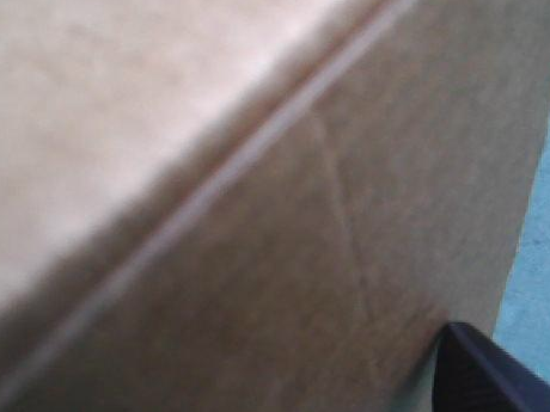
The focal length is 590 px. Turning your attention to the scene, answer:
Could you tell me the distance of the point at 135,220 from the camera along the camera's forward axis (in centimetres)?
3.8

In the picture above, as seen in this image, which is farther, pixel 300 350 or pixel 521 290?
pixel 521 290

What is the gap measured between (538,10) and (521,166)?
0.124 feet

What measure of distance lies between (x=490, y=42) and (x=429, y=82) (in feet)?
0.043

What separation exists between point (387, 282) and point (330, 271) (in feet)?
0.060

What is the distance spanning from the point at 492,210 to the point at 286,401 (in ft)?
0.180

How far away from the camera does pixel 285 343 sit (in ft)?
0.198

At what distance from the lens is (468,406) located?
0.103 metres

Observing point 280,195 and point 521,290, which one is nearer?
point 280,195

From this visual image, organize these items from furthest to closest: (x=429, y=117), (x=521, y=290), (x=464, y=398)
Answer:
(x=521, y=290) → (x=464, y=398) → (x=429, y=117)

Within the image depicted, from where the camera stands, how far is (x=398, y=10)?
48mm

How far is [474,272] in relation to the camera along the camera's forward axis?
0.375ft

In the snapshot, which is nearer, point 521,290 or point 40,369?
point 40,369

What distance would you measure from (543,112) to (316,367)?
0.061 meters

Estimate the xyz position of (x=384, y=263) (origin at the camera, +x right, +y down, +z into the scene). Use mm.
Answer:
(13, 7, 72)

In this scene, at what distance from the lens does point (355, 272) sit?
66 mm

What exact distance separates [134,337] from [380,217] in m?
0.033

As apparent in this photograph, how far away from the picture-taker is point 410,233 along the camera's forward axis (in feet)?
0.246

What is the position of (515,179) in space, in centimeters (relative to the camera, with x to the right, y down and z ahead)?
(4.3, -0.5, 10.6)

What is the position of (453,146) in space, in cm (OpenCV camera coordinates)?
(2.2, -0.7, 7.2)

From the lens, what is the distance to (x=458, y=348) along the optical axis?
0.108 metres

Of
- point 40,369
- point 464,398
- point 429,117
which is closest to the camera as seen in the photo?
point 40,369

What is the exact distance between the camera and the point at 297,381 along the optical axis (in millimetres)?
68
